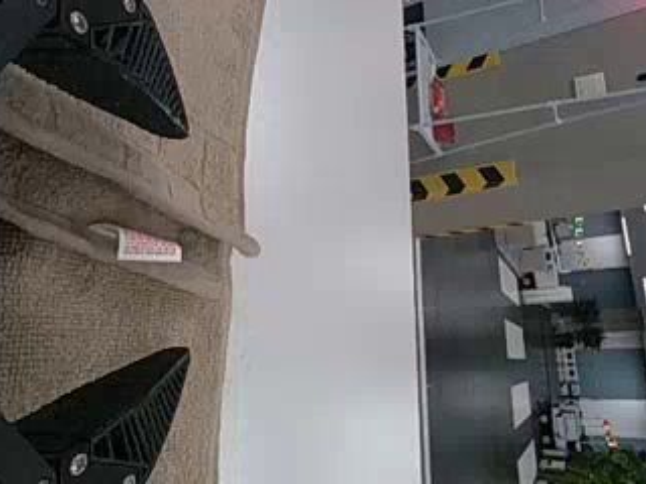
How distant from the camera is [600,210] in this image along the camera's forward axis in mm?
2387

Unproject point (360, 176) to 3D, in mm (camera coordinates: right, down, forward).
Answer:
(38, -66, 440)

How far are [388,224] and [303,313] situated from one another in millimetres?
193

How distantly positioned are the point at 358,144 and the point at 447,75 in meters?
2.095

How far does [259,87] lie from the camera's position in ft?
1.031

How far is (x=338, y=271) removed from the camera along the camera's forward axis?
1.245 ft

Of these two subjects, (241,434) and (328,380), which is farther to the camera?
(328,380)

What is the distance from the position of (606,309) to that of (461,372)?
10075mm

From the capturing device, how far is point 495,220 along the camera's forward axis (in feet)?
8.486

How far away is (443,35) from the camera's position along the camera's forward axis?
2292 mm

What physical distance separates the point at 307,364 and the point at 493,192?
80.96 inches

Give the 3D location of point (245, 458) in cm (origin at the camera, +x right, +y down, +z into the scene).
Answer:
(-4.4, 12.5, 25.7)

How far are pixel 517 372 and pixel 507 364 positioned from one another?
73.7cm

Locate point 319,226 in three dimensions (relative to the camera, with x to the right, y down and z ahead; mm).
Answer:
(-2, -12, 362)

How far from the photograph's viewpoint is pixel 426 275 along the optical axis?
3353 mm

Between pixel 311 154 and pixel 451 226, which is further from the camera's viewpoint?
pixel 451 226

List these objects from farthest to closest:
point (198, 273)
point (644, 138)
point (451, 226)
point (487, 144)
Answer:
point (451, 226)
point (487, 144)
point (644, 138)
point (198, 273)

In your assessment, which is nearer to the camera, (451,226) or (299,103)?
(299,103)

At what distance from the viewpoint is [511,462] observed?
5230 millimetres

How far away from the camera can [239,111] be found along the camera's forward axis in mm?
271

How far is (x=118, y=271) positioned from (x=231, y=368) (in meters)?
0.094

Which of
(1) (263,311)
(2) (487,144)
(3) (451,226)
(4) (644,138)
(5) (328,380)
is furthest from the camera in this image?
(3) (451,226)

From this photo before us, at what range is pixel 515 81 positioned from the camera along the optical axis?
6.800 ft
